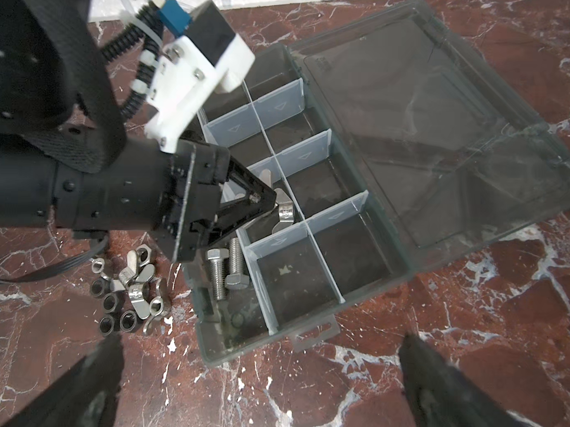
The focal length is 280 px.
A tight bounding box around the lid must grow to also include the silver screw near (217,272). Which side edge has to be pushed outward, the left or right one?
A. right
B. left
B

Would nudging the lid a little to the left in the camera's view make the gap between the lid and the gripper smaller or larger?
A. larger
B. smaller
B

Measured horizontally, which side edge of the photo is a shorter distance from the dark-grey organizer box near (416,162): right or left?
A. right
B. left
A

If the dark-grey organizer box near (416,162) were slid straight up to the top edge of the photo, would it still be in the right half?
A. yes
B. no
A

